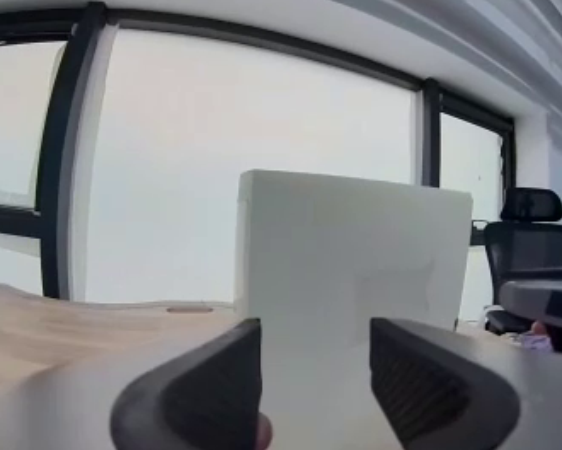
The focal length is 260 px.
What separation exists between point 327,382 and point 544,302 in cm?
16.7

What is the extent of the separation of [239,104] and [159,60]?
15.65 inches

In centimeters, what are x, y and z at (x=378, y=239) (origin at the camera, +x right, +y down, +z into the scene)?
(6.9, 1.1, 17.6)

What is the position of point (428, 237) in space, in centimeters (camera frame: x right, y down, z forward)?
(12.5, 1.3, 20.0)

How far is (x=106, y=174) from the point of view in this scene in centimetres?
92.8

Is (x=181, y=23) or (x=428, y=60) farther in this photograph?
(x=428, y=60)

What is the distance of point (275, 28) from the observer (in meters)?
0.926

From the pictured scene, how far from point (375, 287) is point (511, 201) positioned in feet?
4.248

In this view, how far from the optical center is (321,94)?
1.098 meters

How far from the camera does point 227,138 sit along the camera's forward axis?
1024 millimetres

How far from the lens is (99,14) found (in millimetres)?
743

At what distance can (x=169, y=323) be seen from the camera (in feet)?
1.932

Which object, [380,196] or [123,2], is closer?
[380,196]

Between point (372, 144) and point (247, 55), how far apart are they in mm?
728

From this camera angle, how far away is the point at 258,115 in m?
1.043

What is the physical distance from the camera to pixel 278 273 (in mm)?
159

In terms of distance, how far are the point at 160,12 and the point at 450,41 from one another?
130.6 centimetres

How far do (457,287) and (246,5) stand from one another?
1109 millimetres

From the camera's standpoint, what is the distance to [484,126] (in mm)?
1316

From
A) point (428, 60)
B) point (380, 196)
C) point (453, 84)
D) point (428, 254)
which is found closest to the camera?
point (380, 196)

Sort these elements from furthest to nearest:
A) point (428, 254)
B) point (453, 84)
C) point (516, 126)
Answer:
point (516, 126) > point (453, 84) > point (428, 254)

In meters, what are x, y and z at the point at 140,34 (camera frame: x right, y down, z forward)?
(-0.633, -0.788, 0.880)
